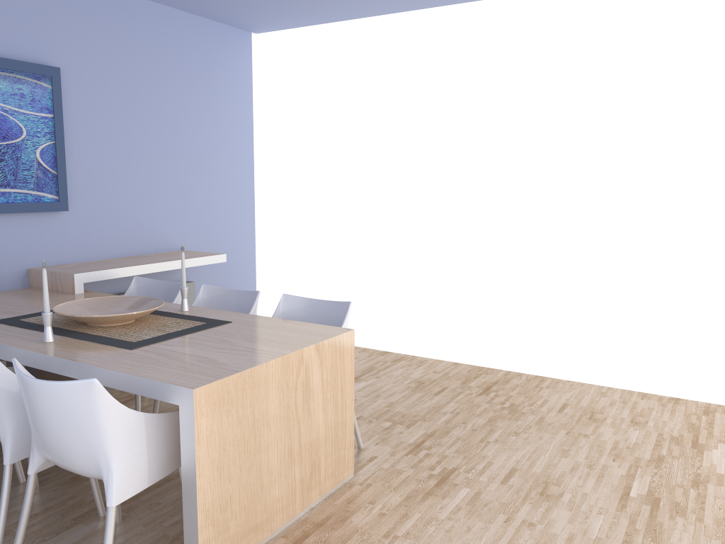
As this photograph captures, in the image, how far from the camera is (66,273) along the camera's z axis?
3757mm

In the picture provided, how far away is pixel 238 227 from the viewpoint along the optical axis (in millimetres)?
5606

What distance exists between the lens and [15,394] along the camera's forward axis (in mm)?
2288

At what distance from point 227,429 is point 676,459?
2.34 m

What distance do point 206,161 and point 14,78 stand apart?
1.68 m

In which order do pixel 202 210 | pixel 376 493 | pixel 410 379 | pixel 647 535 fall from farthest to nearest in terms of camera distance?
pixel 202 210 → pixel 410 379 → pixel 376 493 → pixel 647 535

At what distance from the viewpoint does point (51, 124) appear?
3942 mm

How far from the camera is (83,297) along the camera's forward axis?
3.65m

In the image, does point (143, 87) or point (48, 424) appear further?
point (143, 87)

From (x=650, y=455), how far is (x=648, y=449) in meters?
0.09

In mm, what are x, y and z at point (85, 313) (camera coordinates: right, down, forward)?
(-1342, 201, 3041)

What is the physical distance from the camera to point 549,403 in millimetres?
4008

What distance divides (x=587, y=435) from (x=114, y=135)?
12.0 feet

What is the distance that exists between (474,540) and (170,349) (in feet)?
4.66

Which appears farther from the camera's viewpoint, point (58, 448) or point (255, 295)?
point (255, 295)

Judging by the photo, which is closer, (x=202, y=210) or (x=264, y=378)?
(x=264, y=378)

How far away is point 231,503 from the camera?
225cm

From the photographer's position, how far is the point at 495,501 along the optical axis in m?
2.77

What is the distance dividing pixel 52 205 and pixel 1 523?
2.28m

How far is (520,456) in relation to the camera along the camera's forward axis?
10.6 ft

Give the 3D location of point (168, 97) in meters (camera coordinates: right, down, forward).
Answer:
(-1.49, -1.34, 4.81)

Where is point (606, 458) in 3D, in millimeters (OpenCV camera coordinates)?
(1245, 952, 3205)

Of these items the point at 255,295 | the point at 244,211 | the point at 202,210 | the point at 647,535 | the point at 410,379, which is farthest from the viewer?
the point at 244,211
